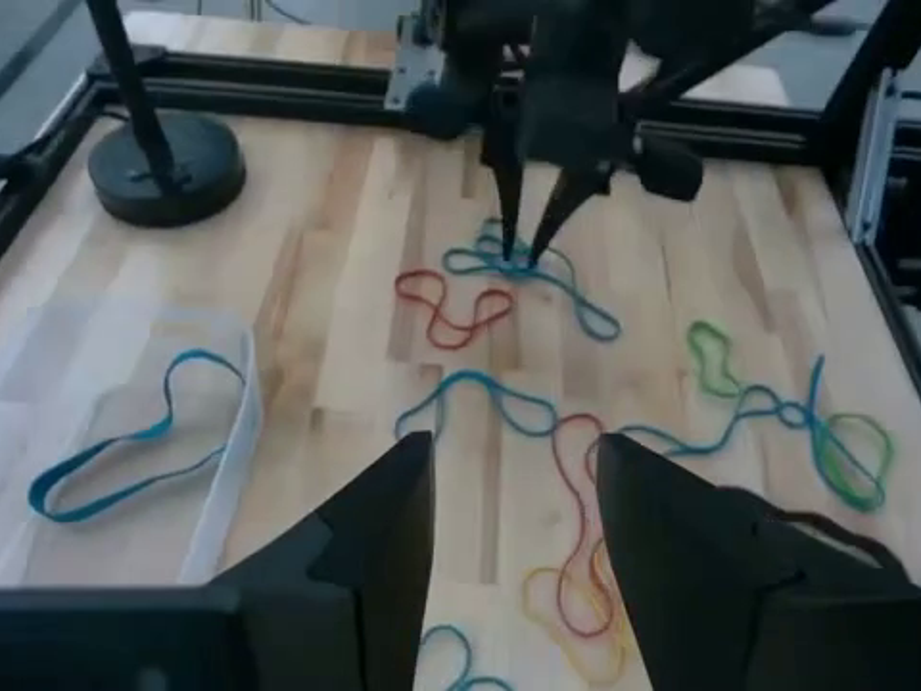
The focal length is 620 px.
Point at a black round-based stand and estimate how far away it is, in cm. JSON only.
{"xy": [208, 175], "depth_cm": 52.3}
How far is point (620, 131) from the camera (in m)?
0.32
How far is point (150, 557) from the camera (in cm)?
36.2
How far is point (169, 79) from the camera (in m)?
0.62
